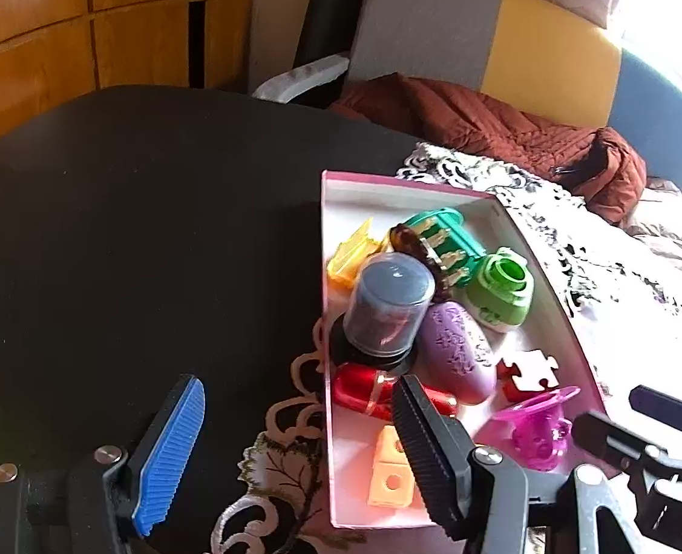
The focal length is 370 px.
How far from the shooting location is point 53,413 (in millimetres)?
166

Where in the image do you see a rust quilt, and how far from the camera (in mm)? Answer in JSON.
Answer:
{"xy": [505, 125], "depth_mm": 750}

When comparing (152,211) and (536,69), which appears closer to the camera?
(152,211)

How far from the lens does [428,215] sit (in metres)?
0.30

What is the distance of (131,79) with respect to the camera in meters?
0.79

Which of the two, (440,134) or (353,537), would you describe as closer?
(353,537)

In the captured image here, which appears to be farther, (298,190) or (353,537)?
(298,190)

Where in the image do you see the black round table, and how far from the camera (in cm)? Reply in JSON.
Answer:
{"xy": [136, 198], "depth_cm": 32.4}

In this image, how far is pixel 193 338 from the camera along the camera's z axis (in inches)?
8.89

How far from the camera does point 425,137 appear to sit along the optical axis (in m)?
0.70

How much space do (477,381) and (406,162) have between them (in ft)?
1.05

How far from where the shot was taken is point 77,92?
25.00 inches

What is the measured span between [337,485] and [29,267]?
0.984 ft

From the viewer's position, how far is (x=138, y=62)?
30.68 inches

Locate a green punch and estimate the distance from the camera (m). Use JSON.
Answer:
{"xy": [502, 286], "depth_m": 0.250}

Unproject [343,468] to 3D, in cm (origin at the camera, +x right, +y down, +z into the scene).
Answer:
(0.3, 10.1, 17.9)

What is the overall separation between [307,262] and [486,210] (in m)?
0.21

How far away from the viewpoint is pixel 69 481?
0.176ft

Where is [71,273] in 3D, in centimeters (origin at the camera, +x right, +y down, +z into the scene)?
(-21.7, -0.4, 24.5)

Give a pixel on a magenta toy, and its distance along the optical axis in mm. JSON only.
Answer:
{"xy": [535, 428], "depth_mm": 182}

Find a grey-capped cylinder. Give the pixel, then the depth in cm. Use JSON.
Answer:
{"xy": [387, 307], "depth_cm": 18.7}

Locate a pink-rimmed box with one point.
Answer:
(328, 319)

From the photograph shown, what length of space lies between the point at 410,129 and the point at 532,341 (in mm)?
586
